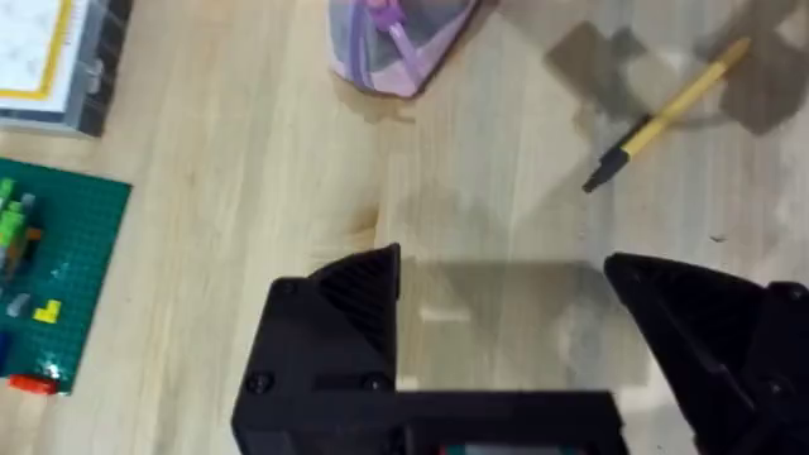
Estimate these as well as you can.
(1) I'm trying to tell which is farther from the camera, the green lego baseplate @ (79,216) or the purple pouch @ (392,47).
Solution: I think the green lego baseplate.
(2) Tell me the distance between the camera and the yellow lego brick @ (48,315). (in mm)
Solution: Roughly 339 millimetres from the viewpoint.
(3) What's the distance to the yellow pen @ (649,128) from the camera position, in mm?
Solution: That's 304 millimetres.
